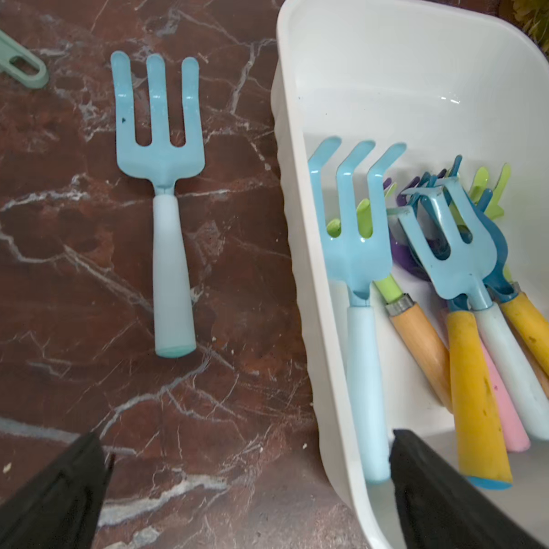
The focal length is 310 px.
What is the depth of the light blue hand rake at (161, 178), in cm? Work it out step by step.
Physical size ~ 20.5 cm
Edges: (154, 54), (173, 357)
Size in pixels = sqrt((173 - 154)**2 + (357 - 54)**2) = 304 px
Distance = focal length * physical size / size in pixels = 310 * 20.5 / 304 = 20.9 cm
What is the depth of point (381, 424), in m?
0.20
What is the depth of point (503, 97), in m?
0.28
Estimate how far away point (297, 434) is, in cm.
21.0
